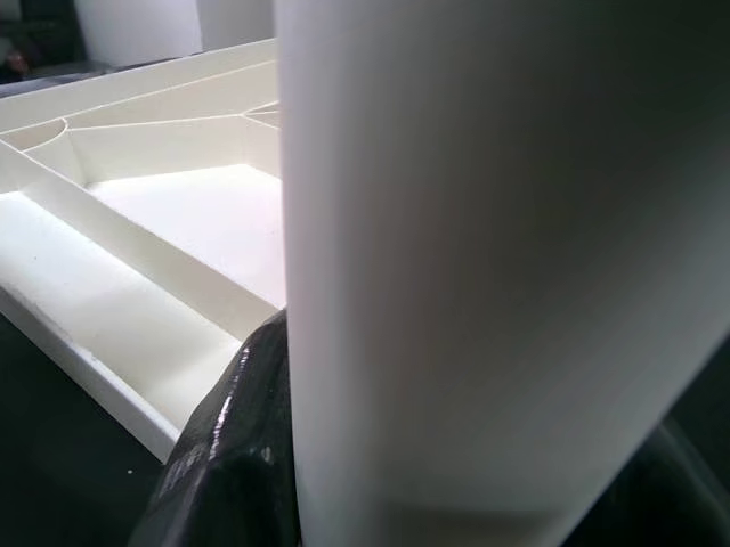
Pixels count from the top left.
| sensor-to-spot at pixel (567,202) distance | 47 mm. |
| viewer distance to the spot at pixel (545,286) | 51 mm. |
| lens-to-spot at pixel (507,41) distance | 41 mm. |
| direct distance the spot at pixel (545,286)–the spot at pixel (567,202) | 10 mm. |
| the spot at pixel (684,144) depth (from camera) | 44 mm. |
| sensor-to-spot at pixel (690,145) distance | 44 mm. |
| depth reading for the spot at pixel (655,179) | 46 mm. |
